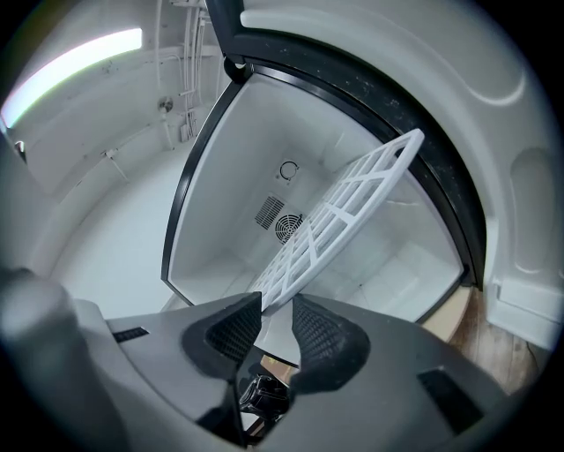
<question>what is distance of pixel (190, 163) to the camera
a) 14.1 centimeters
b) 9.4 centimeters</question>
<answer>a)</answer>
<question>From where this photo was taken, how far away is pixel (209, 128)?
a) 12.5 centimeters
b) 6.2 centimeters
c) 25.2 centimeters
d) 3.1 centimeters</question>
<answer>a)</answer>
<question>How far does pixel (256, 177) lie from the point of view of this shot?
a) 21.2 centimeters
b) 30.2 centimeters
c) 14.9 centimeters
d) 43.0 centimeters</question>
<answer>b)</answer>
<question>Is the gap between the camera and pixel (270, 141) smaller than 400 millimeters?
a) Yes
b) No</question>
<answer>a)</answer>
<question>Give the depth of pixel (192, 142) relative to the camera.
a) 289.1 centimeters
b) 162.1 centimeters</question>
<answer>b)</answer>
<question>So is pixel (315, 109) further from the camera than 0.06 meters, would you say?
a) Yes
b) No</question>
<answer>a)</answer>
